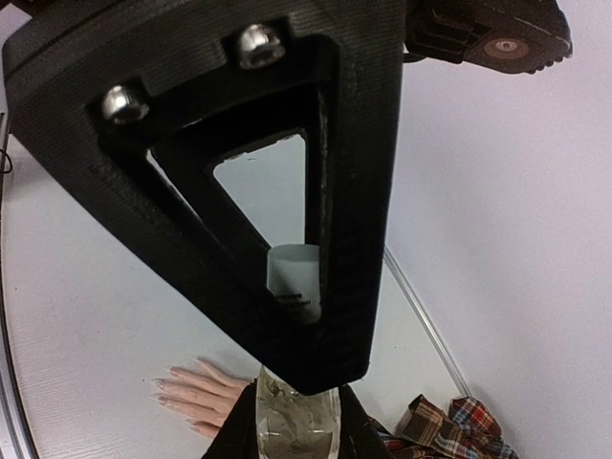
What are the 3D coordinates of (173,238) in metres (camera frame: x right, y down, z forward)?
(-0.019, 0.001, 0.049)

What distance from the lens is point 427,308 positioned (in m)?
0.681

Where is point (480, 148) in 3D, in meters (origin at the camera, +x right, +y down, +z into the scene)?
(0.335, -0.150, 0.534)

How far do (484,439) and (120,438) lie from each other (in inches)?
23.15

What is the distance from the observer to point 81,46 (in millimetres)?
32

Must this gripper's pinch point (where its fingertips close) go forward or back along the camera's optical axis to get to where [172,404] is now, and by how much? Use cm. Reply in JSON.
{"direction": "forward", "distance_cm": 25.1}

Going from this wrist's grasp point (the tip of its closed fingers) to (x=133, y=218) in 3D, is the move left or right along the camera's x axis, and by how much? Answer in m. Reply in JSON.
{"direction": "left", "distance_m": 0.027}

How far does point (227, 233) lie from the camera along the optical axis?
10.5 cm

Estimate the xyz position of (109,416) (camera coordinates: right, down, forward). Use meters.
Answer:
(-0.239, 0.235, 0.323)

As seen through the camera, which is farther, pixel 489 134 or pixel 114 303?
pixel 489 134

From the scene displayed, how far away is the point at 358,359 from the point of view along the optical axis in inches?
2.43

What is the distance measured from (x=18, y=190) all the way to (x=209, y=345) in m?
0.423

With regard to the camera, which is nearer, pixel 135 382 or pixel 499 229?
pixel 135 382

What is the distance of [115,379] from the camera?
0.355 meters

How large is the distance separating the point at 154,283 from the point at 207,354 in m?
0.131

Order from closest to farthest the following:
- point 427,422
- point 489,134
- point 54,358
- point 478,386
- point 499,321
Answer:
point 54,358 < point 427,422 < point 489,134 < point 499,321 < point 478,386

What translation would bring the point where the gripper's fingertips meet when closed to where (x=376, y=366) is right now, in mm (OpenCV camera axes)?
(134, 189, 442)

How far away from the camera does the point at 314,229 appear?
10.2 centimetres

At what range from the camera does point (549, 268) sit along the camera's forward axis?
46.0cm

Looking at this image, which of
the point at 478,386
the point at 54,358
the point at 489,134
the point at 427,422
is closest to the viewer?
the point at 54,358

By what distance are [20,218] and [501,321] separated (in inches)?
34.61

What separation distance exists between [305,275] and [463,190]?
60.2 centimetres

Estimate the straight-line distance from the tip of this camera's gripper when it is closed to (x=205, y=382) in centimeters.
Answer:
34.1

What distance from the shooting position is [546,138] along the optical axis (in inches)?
16.93

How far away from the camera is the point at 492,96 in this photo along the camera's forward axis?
0.491 metres

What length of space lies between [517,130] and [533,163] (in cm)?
6.4

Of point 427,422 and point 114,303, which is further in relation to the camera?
point 427,422
